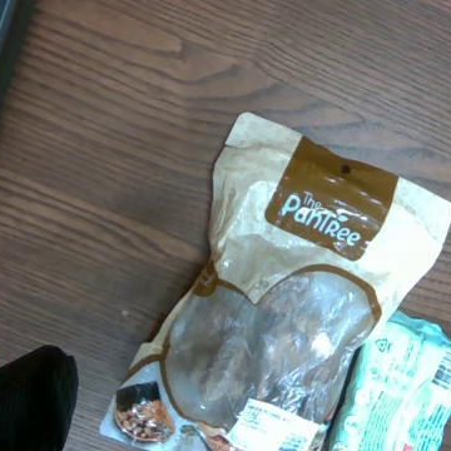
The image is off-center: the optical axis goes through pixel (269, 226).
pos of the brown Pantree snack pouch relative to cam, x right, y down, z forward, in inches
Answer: (1.5, 0.1, 9.9)
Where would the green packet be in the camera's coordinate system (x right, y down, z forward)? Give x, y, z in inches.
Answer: (3.8, 3.8, 10.6)
